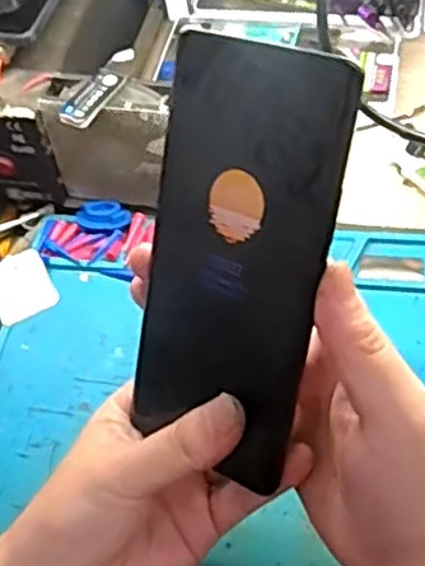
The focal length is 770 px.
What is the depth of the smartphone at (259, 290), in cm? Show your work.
Edges: (304, 50), (220, 475)
Real size across the view ≈ 16.1 cm
Size in the image = √((304 - 220)² + (475 - 50)²) = 433 px
Depth = focal length × real size / size in the image = 770 × 16.1 / 433 = 28.6 cm
